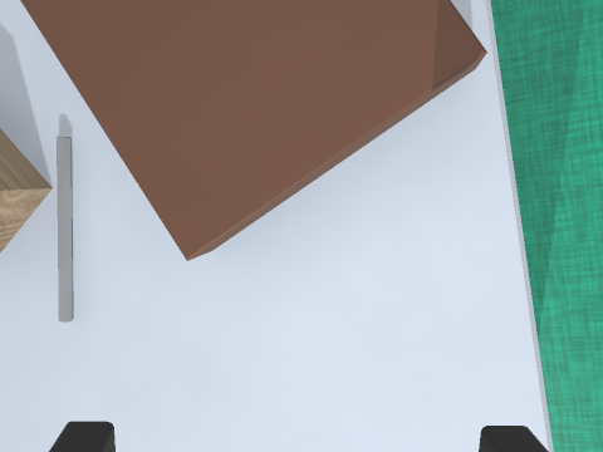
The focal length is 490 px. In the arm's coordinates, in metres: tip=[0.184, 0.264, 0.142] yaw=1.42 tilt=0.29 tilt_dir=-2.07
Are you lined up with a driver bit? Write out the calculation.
Driver bit: pixel (64, 227)
Where the gripper would land: (341, 330)
Gap right in the picture ≈ -0.120 m
Gap up in the picture ≈ 0.035 m
Picture right, in the arm's axes = (cos(yaw), sin(yaw)) = (cos(1.42), sin(1.42)) = (0.150, 0.989)
Picture up, in the arm's axes = (-sin(yaw), cos(yaw)) = (-0.989, 0.150)
Move = gap right × picture right + gap up × picture up = -0.120 × (0.150, 0.989) + 0.035 × (-0.989, 0.150) = (-0.053, -0.113) m
Target = tip + move = (0.184, 0.264) + (-0.053, -0.113) = (0.131, 0.151) m
Distance to move = √((-0.053)² + (-0.113)²) = 0.125 m
Lined up (within 0.02 m)? 0.125 ≥ 0.02, so no
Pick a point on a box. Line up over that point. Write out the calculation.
Box: pixel (249, 92)
Where the gripper would land: (341, 330)
Gap right in the picture ≈ -0.029 m
Gap up in the picture ≈ 0.087 m
Picture right, in the arm's axes = (cos(yaw), sin(yaw)) = (cos(1.42), sin(1.42)) = (0.150, 0.989)
Picture up, in the arm's axes = (-sin(yaw), cos(yaw)) = (-0.989, 0.150)
Move = gap right × picture right + gap up × picture up = -0.029 × (0.150, 0.989) + 0.087 × (-0.989, 0.150) = (-0.090, -0.016) m
Target = tip + move = (0.184, 0.264) + (-0.090, -0.016) = (0.094, 0.248) m
Distance to move = √((-0.090)² + (-0.016)²) = 0.091 m
Lined up already (within 0.02 m)? 0.091 ≥ 0.02, so no
